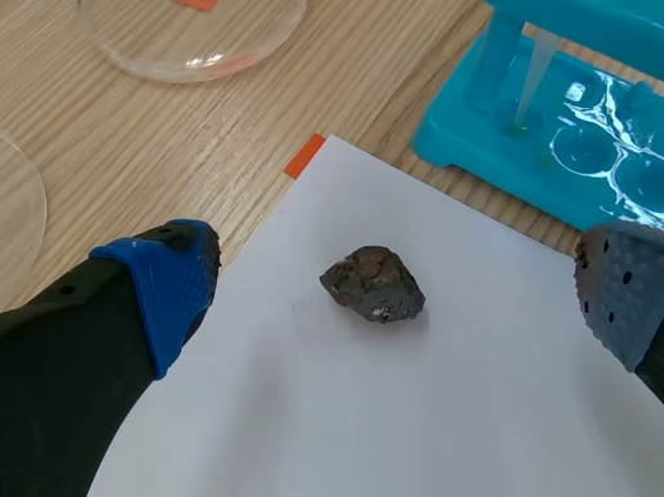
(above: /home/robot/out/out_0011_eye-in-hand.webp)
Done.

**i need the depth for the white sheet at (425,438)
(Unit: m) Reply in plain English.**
Depth: 0.134 metres.

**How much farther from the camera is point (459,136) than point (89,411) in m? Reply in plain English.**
Point (459,136) is 0.074 metres farther back.

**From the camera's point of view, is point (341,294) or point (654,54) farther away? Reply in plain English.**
That would be point (341,294).

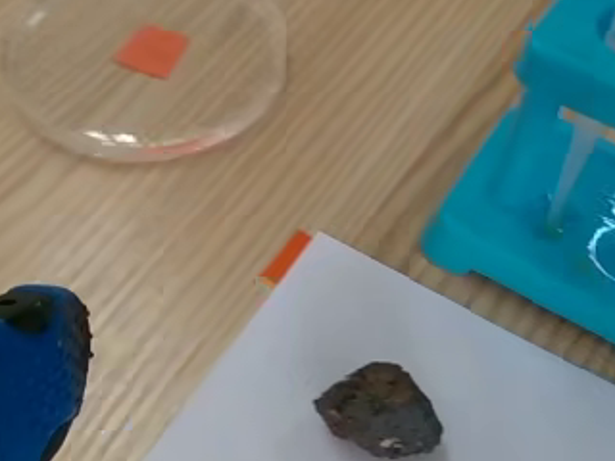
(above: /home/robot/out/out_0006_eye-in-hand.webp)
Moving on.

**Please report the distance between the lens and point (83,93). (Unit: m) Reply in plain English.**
It's about 0.245 metres away.

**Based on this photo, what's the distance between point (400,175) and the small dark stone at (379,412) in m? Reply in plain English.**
Roughly 0.088 metres.

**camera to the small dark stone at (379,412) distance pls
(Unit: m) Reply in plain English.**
Maybe 0.162 metres.

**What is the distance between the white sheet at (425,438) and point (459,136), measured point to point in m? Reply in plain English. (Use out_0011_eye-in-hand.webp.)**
Just about 0.090 metres.

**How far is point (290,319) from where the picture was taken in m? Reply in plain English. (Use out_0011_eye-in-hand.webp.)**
About 0.149 metres.

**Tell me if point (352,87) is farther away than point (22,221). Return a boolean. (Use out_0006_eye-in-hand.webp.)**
true

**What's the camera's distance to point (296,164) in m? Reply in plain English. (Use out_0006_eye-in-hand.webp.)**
Its depth is about 0.230 metres.

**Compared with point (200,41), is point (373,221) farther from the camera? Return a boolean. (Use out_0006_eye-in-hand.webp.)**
false

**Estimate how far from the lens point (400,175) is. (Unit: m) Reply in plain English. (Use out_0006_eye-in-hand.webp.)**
It's roughly 0.229 metres from the lens.

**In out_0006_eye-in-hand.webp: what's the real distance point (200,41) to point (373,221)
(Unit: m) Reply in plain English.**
Around 0.092 metres.

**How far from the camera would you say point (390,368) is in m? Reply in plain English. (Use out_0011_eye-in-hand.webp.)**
0.142 metres or so.

